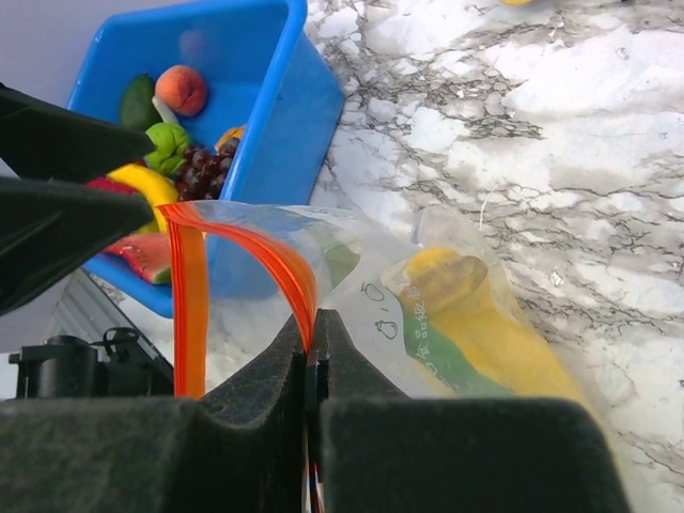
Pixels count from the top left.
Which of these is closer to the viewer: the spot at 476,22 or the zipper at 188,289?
the zipper at 188,289
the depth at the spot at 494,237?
37.5 centimetres
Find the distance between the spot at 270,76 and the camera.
38.0 centimetres
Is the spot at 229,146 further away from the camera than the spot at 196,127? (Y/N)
N
